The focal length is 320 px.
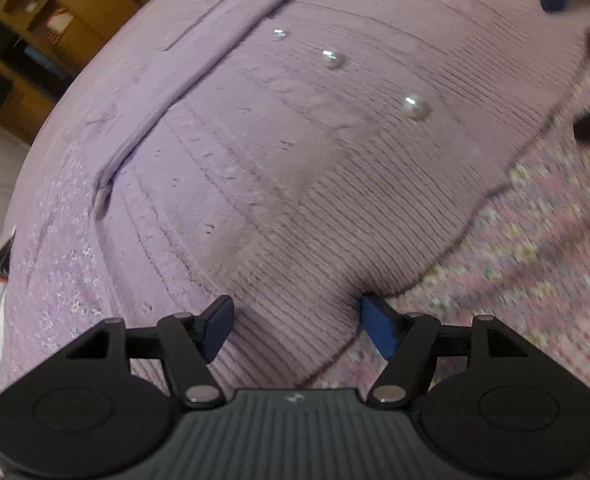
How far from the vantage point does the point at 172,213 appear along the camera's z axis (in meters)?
0.187

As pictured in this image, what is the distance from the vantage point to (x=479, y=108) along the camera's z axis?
120 millimetres

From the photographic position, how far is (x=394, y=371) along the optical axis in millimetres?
69

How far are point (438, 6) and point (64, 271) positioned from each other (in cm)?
38.1

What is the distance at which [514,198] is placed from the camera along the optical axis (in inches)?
4.17

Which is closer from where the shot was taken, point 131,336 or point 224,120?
point 131,336

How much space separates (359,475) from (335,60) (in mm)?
196

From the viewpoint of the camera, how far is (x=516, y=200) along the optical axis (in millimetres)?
105

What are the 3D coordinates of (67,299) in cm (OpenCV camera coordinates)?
(-20.1, 5.5, 22.7)

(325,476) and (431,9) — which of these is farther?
(431,9)

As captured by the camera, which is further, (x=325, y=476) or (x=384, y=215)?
(x=384, y=215)

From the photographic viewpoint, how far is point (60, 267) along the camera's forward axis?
26.2 centimetres

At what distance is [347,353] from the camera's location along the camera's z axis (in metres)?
0.124

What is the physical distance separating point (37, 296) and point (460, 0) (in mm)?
491

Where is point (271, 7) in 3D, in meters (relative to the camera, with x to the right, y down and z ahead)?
(-0.023, -0.224, 0.249)

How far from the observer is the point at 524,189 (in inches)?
4.09

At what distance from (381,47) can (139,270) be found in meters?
0.200
